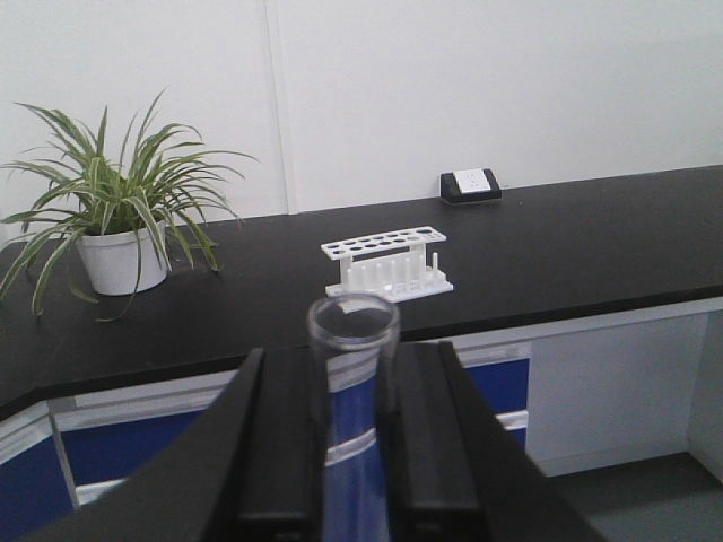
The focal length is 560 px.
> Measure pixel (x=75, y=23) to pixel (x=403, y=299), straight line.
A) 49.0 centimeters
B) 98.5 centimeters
B
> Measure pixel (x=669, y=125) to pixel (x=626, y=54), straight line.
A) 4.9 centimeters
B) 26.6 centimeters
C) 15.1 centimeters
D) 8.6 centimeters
B
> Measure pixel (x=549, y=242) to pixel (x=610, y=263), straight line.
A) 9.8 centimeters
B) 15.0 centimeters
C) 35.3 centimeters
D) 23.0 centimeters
B
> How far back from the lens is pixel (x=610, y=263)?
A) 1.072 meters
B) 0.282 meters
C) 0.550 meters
A
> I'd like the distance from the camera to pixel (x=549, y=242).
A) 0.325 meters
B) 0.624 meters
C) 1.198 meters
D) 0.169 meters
C
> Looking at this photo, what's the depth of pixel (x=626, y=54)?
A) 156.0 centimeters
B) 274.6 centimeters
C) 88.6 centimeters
A
